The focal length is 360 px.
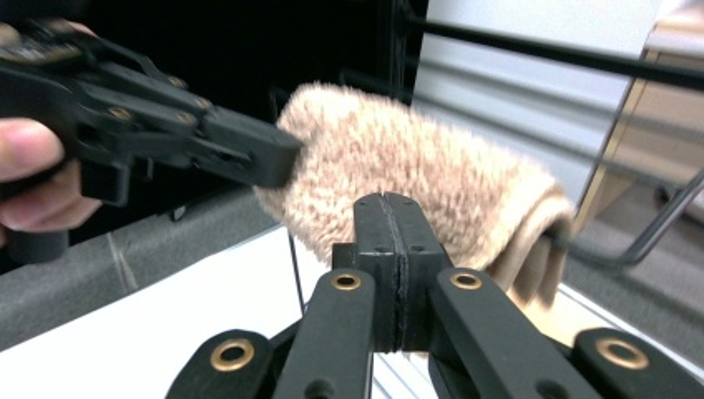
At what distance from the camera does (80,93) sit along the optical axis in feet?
0.402

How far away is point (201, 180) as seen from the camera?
1504 millimetres

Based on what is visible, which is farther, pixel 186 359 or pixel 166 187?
pixel 166 187

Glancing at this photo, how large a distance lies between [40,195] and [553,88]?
1.410m

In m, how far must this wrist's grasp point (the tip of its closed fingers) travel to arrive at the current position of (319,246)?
0.044

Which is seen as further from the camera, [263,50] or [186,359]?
[263,50]

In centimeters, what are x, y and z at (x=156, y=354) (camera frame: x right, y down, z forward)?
(-19.6, 15.7, 36.1)

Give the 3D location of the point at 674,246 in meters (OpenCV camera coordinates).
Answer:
(1.190, 0.175, 1.317)

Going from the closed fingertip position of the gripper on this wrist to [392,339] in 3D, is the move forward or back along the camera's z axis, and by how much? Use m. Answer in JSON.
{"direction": "back", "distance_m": 0.032}

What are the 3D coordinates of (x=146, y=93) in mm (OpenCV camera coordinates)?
(-87, -45, 153)

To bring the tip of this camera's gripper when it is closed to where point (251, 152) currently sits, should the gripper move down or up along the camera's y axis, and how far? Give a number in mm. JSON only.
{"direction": "up", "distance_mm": 26}

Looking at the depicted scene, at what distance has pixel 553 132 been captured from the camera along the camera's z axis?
50.61 inches

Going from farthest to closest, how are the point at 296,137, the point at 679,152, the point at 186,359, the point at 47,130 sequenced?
the point at 679,152
the point at 186,359
the point at 296,137
the point at 47,130

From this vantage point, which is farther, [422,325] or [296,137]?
[296,137]

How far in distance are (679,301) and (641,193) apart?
0.615 m

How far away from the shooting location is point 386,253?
78 mm

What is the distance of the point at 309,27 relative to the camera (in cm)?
132.3

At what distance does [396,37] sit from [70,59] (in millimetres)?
1297

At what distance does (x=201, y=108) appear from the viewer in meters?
0.156

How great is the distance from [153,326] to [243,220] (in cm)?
116.6

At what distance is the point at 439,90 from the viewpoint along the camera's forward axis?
1.610 meters

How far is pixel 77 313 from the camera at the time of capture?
3.789 ft

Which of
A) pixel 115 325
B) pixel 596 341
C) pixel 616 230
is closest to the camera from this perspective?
pixel 596 341

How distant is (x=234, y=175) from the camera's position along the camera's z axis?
0.504ft

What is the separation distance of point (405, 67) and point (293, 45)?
44.2 centimetres

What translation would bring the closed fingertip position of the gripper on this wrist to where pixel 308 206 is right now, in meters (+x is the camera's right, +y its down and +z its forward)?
(-0.028, -0.003, 0.044)

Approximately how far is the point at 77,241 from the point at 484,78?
167.6 centimetres
